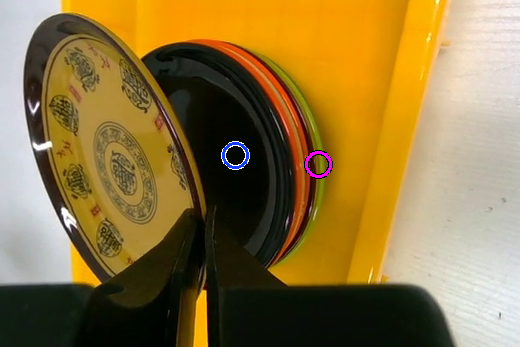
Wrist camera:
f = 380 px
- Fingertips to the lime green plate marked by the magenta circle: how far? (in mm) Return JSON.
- {"estimate_mm": 76}
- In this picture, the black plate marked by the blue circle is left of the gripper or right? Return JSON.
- {"estimate": "right"}
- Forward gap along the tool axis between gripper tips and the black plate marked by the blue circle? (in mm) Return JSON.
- {"estimate_mm": 49}
